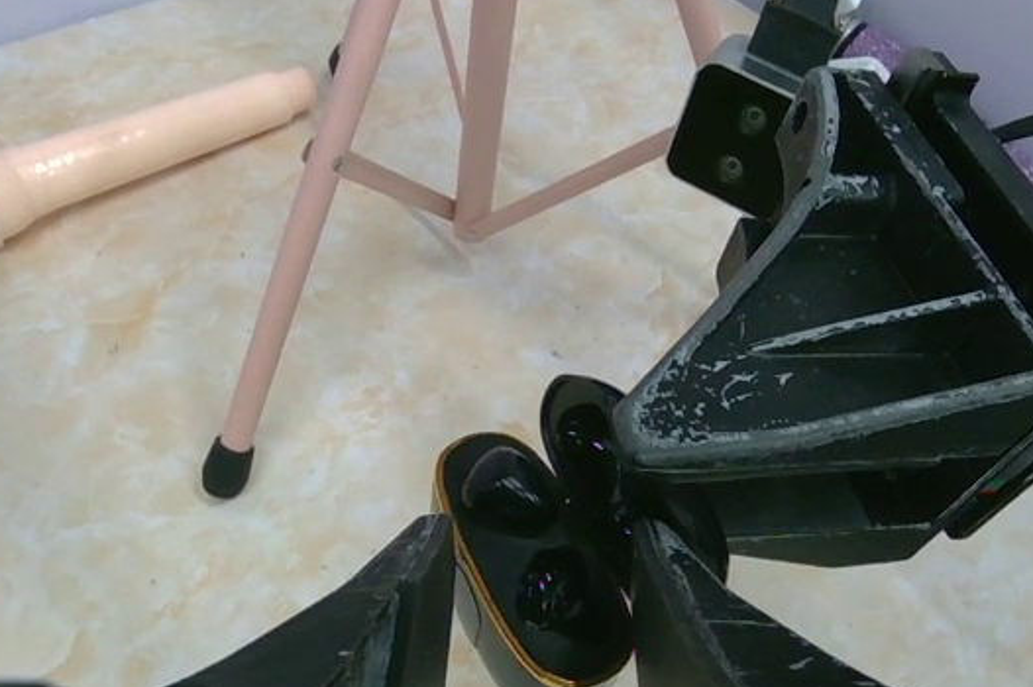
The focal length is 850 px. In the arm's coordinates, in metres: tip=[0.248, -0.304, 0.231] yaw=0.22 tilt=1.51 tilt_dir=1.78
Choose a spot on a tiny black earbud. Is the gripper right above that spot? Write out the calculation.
Tiny black earbud: pixel (507, 491)
Spot straight below the gripper: (536, 542)
Error right in the picture ~ -0.005 m
Error up in the picture ~ 0.008 m
Picture right, in the arm's axes = (cos(yaw), sin(yaw)) = (cos(0.22), sin(0.22)) = (0.976, 0.218)
Picture up, in the arm's axes = (-sin(yaw), cos(yaw)) = (-0.218, 0.976)
Move = error right * picture right + error up * picture up = -0.005 * (0.976, 0.218) + 0.008 * (-0.218, 0.976) = (-0.007, 0.007) m
New position = tip + move = (0.248, -0.304) + (-0.007, 0.007) = (0.241, -0.297) m
Length of the move = sqrt((-0.007)**2 + 0.007**2) = 0.010 m
Lined up (within 0.02 m)? 0.010 < 0.02, so yes
